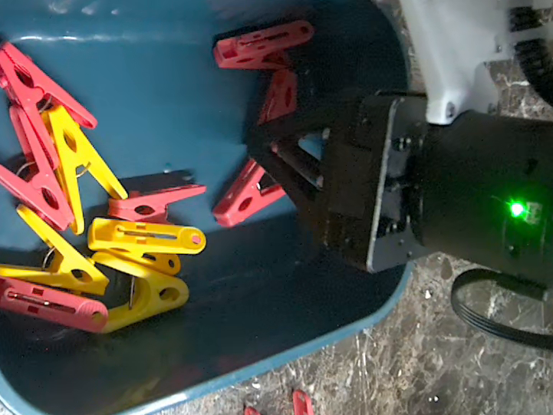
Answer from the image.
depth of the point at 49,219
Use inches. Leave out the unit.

9

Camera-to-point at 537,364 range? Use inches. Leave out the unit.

23

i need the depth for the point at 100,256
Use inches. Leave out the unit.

9

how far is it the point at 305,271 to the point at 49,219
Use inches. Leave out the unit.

7

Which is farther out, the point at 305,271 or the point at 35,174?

point at 305,271

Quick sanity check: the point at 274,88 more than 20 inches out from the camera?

no

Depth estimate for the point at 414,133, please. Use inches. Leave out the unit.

9

